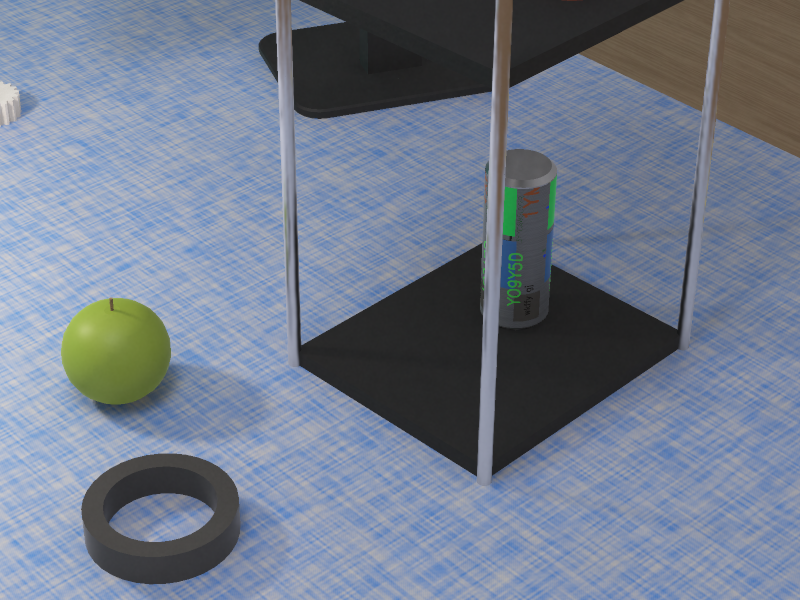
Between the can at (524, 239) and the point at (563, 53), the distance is 0.24m.
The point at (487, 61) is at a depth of 1.11m.
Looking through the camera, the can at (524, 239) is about 1.36m away.
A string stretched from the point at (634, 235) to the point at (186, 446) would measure 0.45m.
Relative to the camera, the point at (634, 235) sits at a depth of 1.54m.
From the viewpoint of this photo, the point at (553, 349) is 1.39m away.
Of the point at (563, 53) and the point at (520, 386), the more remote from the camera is the point at (520, 386).
